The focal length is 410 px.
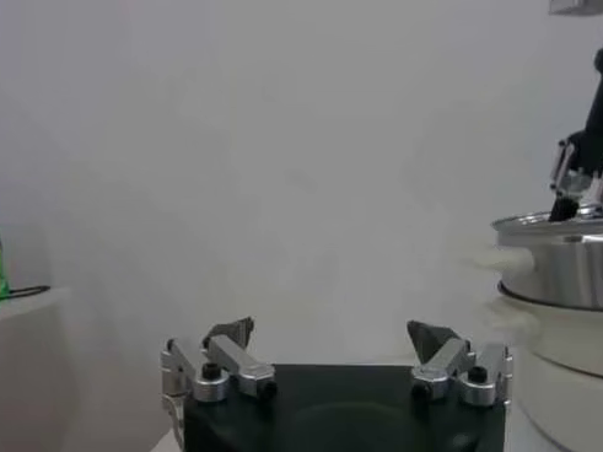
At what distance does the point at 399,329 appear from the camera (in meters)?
0.674

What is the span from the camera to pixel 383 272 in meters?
0.672

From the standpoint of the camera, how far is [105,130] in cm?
74.2

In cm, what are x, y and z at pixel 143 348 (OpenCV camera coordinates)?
(-29.4, 22.7, 76.0)

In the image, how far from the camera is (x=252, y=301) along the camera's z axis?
2.349ft

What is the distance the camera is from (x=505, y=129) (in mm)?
623

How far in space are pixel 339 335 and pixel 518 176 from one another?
392 millimetres

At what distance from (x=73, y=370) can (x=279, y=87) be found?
2.160 ft

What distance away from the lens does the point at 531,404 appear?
41.2 cm

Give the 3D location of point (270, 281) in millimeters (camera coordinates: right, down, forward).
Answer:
(-53, 97, 707)

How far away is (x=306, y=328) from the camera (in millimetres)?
703

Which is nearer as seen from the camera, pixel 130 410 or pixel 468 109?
pixel 468 109

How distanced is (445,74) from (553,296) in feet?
1.353

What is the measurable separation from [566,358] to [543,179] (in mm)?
356

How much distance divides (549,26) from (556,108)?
0.411ft

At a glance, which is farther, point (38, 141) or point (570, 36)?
point (38, 141)

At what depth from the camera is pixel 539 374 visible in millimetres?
390

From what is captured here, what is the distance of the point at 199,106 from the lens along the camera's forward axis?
0.708 metres

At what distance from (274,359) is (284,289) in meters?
0.128

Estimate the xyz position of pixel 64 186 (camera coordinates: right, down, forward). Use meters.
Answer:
(-0.439, -0.074, 0.764)
